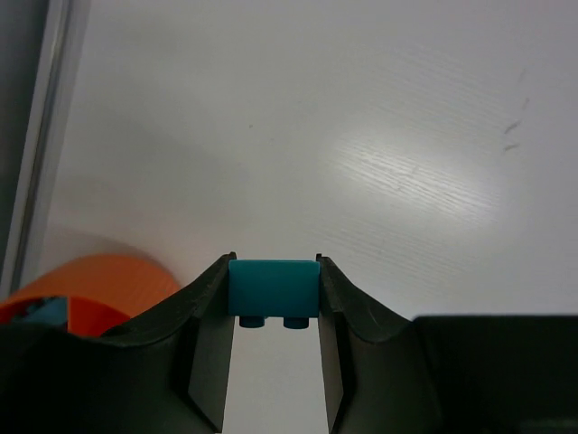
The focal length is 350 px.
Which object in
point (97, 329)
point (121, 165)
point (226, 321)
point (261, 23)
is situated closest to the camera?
point (226, 321)

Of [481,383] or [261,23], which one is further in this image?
[261,23]

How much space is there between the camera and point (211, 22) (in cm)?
26.7

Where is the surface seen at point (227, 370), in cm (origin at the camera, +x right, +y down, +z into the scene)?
(-2.2, 5.1, 11.8)

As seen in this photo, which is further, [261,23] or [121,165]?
[121,165]

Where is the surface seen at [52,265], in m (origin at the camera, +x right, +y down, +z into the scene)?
(-0.212, 0.042, 0.310)

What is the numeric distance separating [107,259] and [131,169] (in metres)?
0.075

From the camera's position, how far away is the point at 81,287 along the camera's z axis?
0.224 m

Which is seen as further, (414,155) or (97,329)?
(414,155)

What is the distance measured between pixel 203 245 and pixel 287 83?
0.154 metres

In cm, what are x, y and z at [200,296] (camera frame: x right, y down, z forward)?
(-2.5, 2.1, 9.6)

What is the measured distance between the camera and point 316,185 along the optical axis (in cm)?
30.4

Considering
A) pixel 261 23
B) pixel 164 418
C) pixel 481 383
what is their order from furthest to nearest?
pixel 261 23
pixel 164 418
pixel 481 383

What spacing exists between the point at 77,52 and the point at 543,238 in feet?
1.410

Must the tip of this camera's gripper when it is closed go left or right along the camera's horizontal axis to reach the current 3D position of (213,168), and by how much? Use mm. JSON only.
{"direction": "left", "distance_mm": 59}

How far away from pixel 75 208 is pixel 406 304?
1.018 ft

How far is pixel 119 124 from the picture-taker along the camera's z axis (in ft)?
0.927

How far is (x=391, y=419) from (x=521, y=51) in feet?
1.095

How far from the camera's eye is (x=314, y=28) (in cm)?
27.2

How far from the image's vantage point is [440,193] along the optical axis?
0.312 meters

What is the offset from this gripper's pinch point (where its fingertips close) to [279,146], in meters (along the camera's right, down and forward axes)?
(-0.004, -0.078, 0.144)

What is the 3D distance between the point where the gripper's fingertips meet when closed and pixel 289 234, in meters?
0.165

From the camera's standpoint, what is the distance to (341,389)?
2.87 inches

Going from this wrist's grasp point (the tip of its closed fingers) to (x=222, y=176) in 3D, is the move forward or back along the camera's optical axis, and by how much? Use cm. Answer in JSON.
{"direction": "forward", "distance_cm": 14.8}

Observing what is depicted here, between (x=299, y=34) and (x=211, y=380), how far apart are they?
25.7 cm

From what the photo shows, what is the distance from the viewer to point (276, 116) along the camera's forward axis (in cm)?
28.7

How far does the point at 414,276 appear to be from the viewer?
33.1cm
